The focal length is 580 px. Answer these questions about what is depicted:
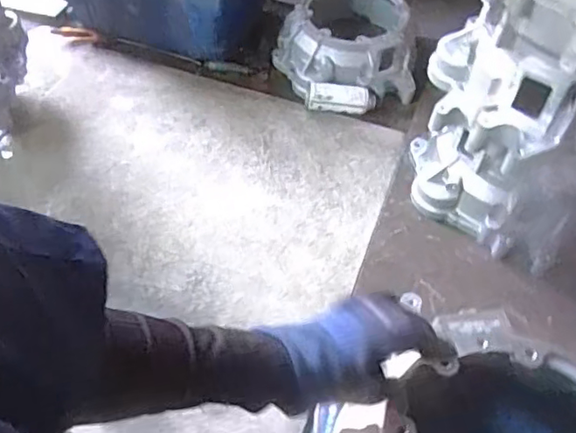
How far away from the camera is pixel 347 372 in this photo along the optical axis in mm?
474

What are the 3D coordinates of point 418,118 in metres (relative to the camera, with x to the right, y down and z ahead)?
(0.277, -0.214, 1.261)

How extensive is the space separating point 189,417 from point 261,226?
365mm

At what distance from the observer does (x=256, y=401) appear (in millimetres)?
468

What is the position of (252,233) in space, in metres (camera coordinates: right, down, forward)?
(-0.070, 0.029, 1.079)

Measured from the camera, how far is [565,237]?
1.052 metres

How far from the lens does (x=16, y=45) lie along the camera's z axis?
3.755 feet

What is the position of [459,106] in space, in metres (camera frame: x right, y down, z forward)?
(0.267, -0.176, 0.927)

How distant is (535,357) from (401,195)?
0.573 m

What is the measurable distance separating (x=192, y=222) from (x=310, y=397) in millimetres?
659

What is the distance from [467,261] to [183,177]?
1.849 ft

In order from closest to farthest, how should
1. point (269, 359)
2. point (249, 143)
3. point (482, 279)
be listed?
1. point (269, 359)
2. point (482, 279)
3. point (249, 143)

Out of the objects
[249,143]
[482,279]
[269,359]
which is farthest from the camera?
[249,143]

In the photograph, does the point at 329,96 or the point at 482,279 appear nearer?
the point at 482,279

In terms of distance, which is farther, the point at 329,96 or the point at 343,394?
the point at 329,96

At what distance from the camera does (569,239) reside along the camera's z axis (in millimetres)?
1056

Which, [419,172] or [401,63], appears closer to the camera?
[419,172]

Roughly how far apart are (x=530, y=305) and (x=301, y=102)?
622 millimetres

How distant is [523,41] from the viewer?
0.805 metres

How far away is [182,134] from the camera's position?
121.4 centimetres

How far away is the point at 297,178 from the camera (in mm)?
1167

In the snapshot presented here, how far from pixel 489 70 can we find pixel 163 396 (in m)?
0.681

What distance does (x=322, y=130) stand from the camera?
1.249m
